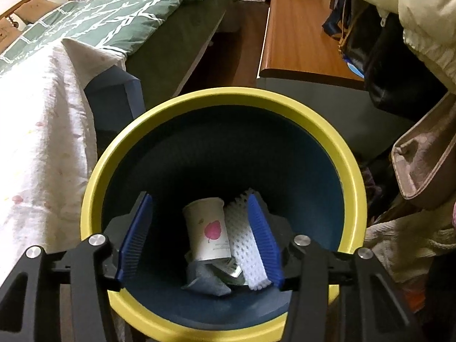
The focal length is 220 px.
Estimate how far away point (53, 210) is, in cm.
15.8
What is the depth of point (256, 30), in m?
1.868
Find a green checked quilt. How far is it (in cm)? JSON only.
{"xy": [117, 20], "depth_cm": 86.9}
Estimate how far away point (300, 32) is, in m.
0.540
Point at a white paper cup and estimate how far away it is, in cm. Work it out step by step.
Location: (204, 215)
Endpoints: (187, 232), (225, 226)
Size in pixels = sqrt((225 - 187)^2 + (232 - 226)^2) = 38 px
Actual size ≈ 5.3 cm
Distance from the camera = focal length * actual size / size in pixels = 220 * 5.3 / 38 = 30.7 cm
